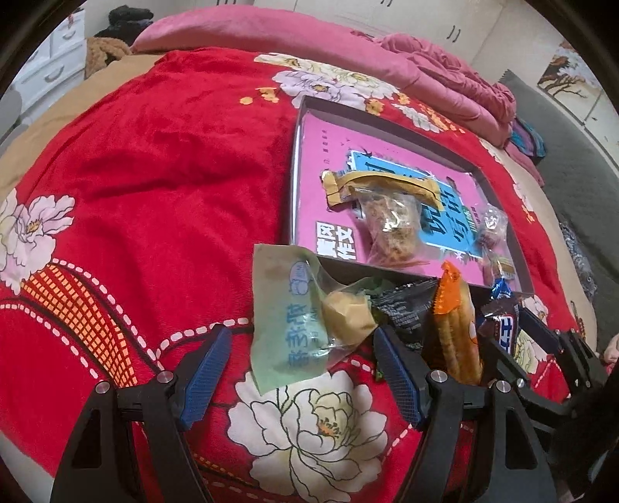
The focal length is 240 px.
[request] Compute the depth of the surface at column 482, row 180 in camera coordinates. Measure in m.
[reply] 0.289
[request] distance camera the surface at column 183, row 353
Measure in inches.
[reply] 4.0
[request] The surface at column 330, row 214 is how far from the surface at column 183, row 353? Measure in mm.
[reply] 144
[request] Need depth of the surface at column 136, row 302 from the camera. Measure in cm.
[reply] 10.9
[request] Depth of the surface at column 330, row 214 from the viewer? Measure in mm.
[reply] 187
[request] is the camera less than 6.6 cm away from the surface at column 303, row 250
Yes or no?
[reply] No
